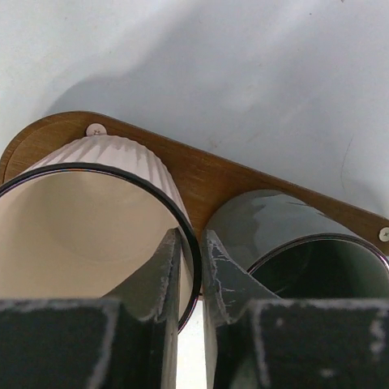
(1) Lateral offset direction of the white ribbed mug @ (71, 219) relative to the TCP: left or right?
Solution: left
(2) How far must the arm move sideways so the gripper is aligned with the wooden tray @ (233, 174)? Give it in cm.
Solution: right: 2.5 centimeters
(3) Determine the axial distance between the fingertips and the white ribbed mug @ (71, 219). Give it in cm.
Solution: 4.4 centimeters
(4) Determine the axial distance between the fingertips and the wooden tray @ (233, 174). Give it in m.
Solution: 0.075 meters
